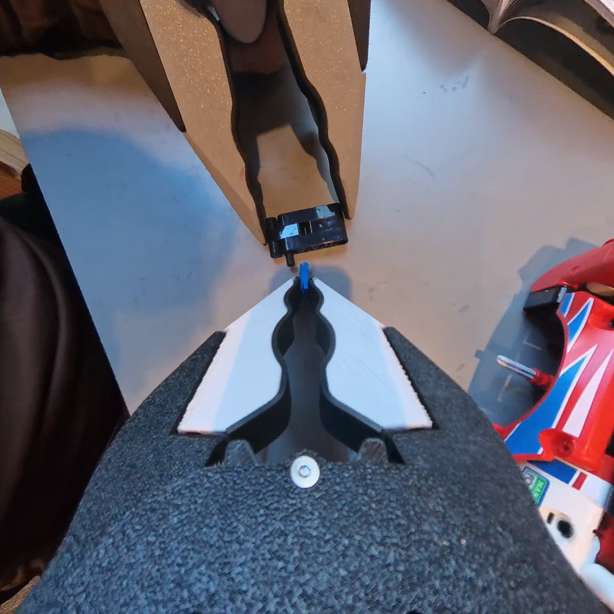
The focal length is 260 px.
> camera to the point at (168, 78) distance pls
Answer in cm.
10.5
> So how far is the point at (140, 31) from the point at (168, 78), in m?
0.015
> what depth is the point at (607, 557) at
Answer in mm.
79
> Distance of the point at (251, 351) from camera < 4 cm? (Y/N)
N
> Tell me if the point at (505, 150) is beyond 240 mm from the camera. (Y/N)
N
